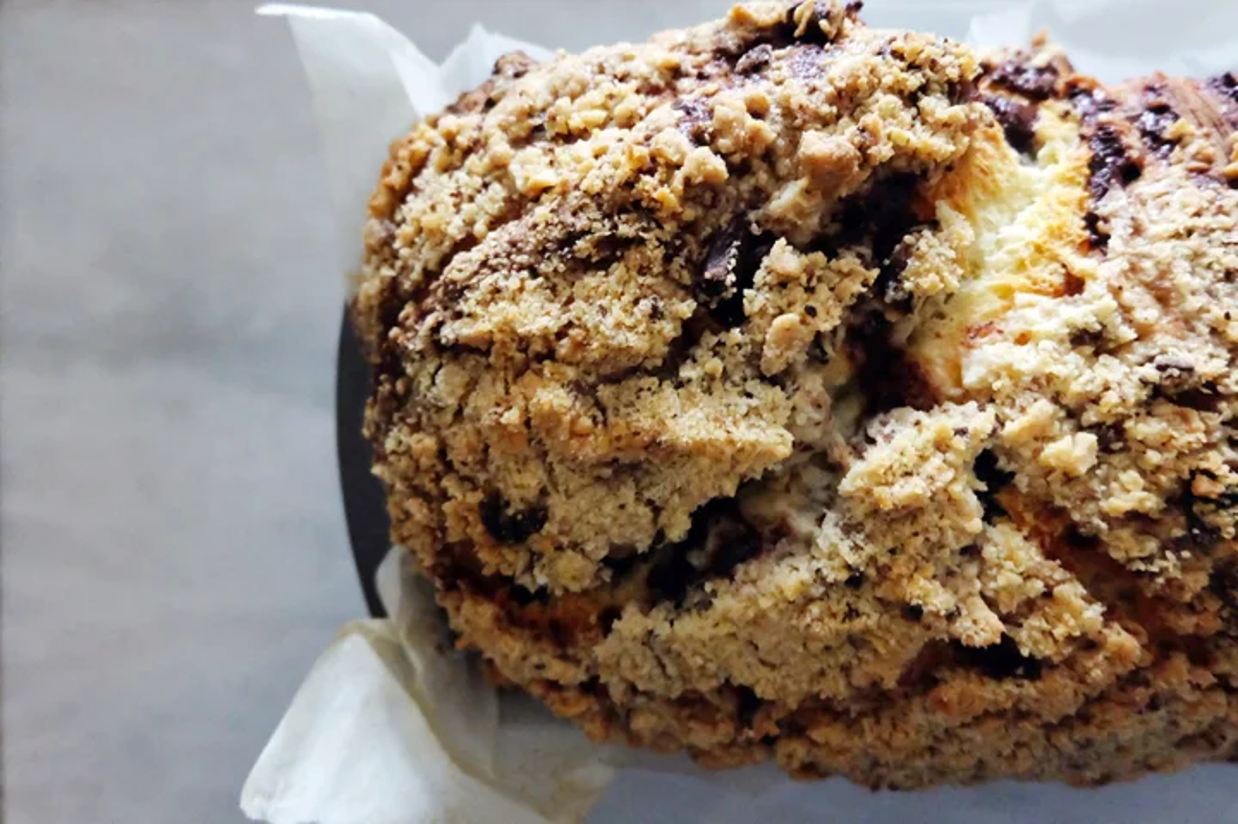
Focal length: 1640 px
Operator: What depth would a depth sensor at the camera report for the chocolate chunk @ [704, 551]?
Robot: 24.8 centimeters
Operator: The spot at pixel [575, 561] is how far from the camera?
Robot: 24.7 centimeters
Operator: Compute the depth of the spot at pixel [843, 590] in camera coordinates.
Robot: 23.6 centimeters
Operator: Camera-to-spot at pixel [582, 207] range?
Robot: 23.7 centimeters
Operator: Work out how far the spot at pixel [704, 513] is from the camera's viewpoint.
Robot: 24.7 centimeters
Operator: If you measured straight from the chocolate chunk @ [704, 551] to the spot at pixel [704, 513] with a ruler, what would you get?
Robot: 0.6 centimeters
